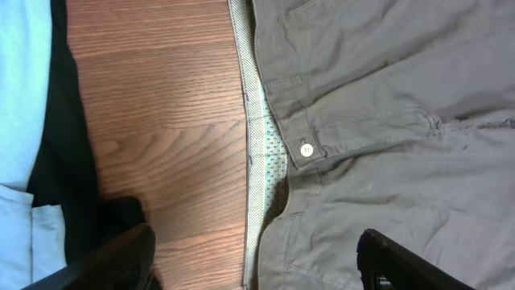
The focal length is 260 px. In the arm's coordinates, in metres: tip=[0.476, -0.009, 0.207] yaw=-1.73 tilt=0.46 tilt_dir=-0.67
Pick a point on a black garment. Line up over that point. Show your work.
Black garment: at (63, 184)
Where the gripper would land: (213, 164)
Offset right in the image ≈ -0.144 m
Offset up in the image ≈ -0.014 m
Image right, in the arm's axes = (cos(yaw), sin(yaw)) = (cos(-1.73), sin(-1.73)) = (-0.159, -0.987)
Image up, in the arm's axes = (-sin(yaw), cos(yaw)) = (0.987, -0.159)
Move = offset right × image right + offset up × image up = -0.144 × (-0.159, -0.987) + (-0.014) × (0.987, -0.159) = (0.009, 0.144) m
Goal = tip + move = (0.476, -0.009) + (0.009, 0.144) = (0.485, 0.135) m
Length of the move = √(0.009² + 0.144²) = 0.144 m
Lined up already (within 0.02 m)? 0.144 ≥ 0.02, so no
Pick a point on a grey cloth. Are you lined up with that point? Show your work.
Grey cloth: at (387, 72)
Where the gripper would land: (213, 164)
Offset right in the image ≈ 0.228 m
Offset up in the image ≈ 0.119 m
Image right, in the arm's axes = (cos(yaw), sin(yaw)) = (cos(-1.73), sin(-1.73)) = (-0.159, -0.987)
Image up, in the arm's axes = (-sin(yaw), cos(yaw)) = (0.987, -0.159)
Move = offset right × image right + offset up × image up = 0.228 × (-0.159, -0.987) + 0.119 × (0.987, -0.159) = (0.081, -0.244) m
Goal = tip + move = (0.476, -0.009) + (0.081, -0.244) = (0.557, -0.253) m
Length of the move = √(0.081² + (-0.244)²) = 0.257 m
Lined up (within 0.02 m)? 0.257 ≥ 0.02, so no
